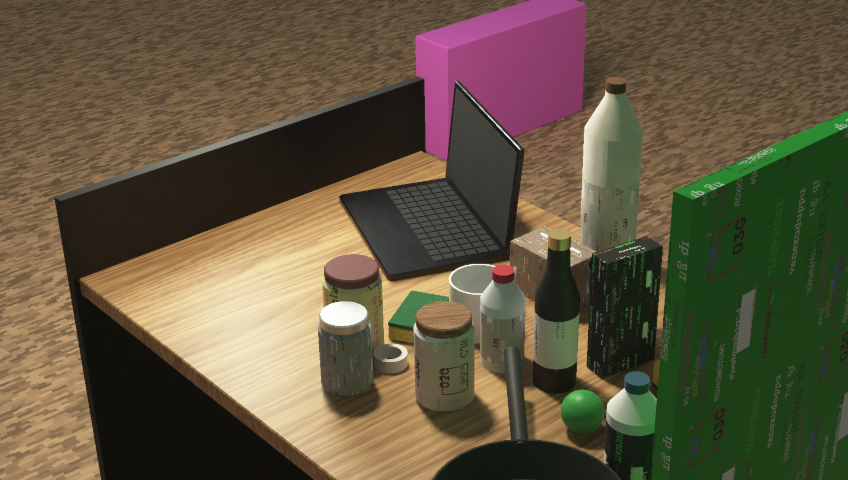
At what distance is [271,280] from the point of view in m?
2.13

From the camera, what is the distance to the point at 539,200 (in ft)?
12.60

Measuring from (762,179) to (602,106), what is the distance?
3.030ft

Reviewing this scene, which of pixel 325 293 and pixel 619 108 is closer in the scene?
pixel 325 293

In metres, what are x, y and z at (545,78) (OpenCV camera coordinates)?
(0.378, -0.502, 4.219)

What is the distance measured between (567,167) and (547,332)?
7.427 feet

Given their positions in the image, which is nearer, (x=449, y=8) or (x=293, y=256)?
(x=293, y=256)

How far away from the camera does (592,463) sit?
64.93 inches

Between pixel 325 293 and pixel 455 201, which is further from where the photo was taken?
pixel 455 201

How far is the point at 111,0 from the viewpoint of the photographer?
546.0 centimetres

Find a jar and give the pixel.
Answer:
(345, 349)

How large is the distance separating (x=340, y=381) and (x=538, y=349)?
0.888ft

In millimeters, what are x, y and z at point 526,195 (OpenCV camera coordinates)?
(292, -127, 3870)

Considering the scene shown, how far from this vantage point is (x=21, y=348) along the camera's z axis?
3212mm

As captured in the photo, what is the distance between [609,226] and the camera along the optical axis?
6.818 ft

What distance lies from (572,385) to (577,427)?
119 mm

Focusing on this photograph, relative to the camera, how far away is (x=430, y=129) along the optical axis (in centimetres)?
408.6

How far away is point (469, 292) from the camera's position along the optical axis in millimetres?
2015
